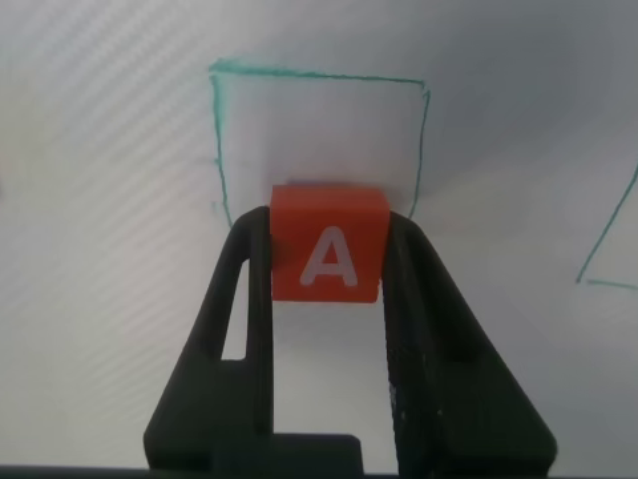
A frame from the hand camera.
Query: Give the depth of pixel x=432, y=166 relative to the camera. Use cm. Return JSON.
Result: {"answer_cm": 12.7}
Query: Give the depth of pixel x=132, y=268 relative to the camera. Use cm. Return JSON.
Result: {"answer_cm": 13.8}
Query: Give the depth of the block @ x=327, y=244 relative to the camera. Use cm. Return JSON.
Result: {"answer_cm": 11.1}
